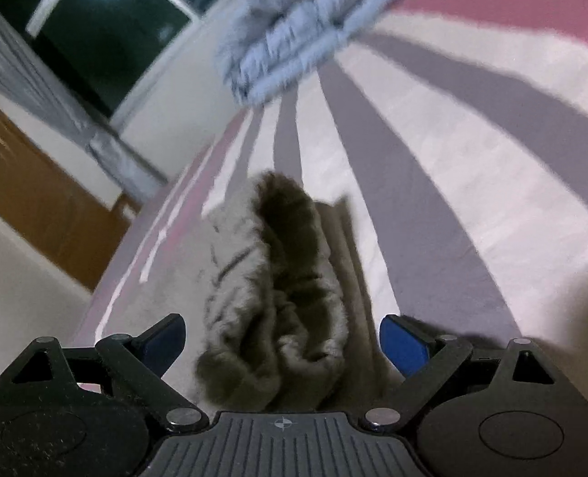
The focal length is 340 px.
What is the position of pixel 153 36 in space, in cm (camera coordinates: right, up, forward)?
(-73.0, 106.6, 144.4)

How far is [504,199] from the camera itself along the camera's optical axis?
0.146 metres

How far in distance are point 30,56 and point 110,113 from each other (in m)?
0.652

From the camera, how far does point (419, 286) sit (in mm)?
155

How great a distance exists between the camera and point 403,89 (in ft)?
0.996

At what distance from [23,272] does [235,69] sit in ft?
7.759

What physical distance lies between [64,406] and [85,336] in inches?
34.04

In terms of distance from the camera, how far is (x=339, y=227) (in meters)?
0.223

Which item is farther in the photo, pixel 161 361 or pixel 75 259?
pixel 75 259

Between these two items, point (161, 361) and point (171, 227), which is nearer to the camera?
point (161, 361)

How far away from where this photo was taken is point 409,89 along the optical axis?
29.6 cm

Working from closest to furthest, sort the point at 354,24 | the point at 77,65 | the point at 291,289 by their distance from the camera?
the point at 291,289, the point at 354,24, the point at 77,65

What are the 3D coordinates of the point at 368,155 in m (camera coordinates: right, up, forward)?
(0.062, 0.069, 0.272)

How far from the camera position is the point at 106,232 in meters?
1.993

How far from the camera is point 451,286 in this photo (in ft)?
0.465

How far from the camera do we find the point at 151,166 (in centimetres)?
178.0

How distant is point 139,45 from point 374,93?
1686 mm
